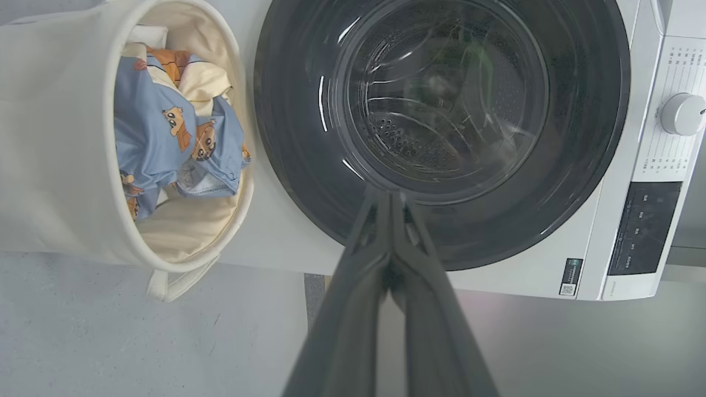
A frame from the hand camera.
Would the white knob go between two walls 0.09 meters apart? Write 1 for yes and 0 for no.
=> 1
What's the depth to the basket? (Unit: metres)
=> About 0.315 meters from the camera.
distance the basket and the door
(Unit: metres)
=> ~0.452 meters
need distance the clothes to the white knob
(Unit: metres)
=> About 0.598 meters, straight-line.
